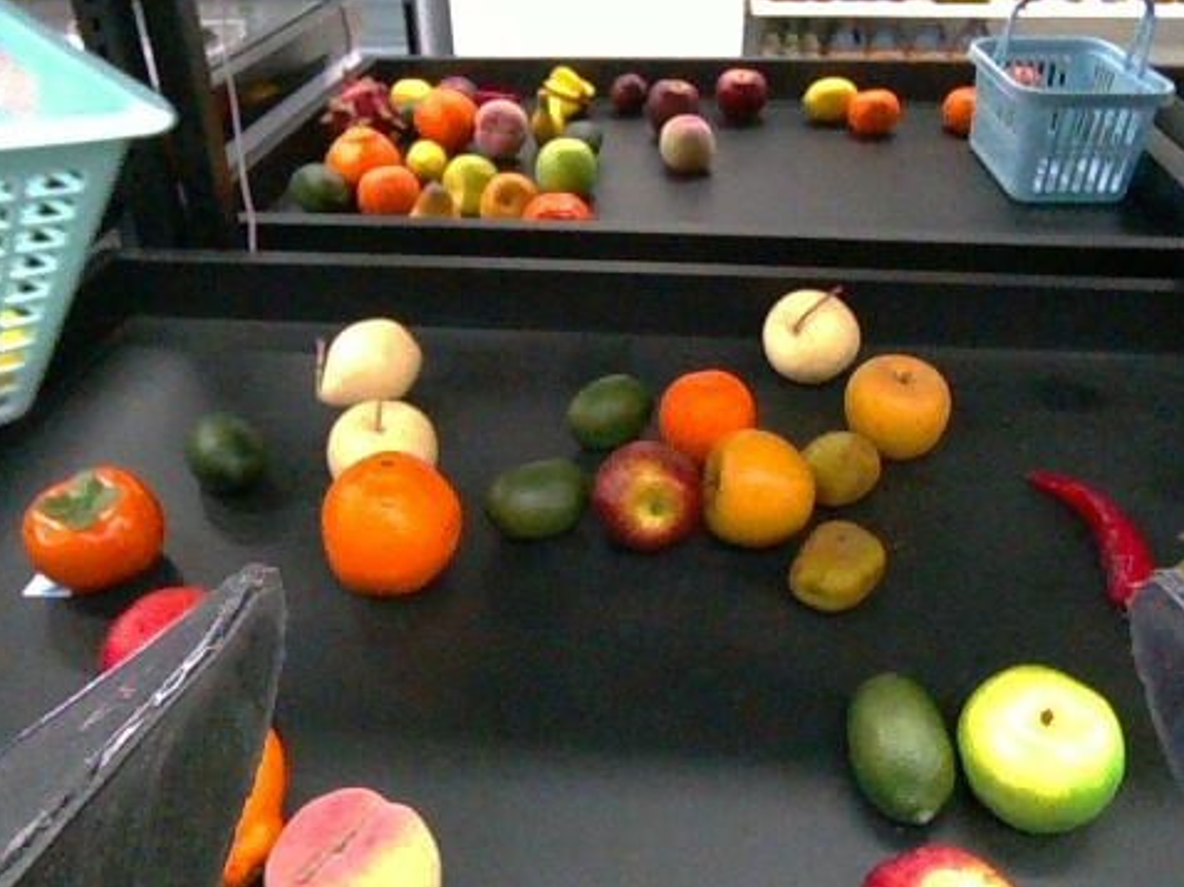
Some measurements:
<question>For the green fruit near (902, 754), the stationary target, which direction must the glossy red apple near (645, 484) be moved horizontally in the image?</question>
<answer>Right</answer>
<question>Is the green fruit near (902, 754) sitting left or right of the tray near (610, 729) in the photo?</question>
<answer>Right</answer>
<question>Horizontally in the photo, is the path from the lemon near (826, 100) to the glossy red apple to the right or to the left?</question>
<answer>Left</answer>
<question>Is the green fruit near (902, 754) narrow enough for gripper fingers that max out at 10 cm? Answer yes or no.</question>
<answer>Yes</answer>
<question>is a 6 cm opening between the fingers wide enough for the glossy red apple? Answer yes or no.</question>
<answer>No</answer>
